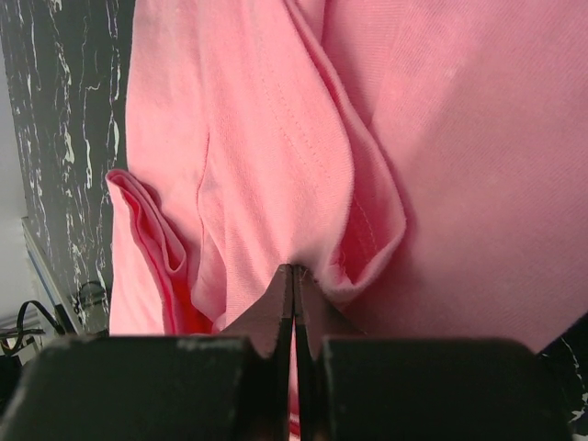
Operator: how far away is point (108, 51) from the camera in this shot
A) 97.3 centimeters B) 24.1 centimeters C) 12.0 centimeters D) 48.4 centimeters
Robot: B)
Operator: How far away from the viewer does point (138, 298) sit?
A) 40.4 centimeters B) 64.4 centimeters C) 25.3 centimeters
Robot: C)
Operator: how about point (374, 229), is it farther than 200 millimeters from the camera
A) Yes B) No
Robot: B)
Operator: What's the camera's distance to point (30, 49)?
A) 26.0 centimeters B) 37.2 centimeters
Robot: B)
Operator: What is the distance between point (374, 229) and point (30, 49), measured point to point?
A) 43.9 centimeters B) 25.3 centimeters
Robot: A)
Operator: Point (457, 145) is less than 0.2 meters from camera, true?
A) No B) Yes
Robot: B)
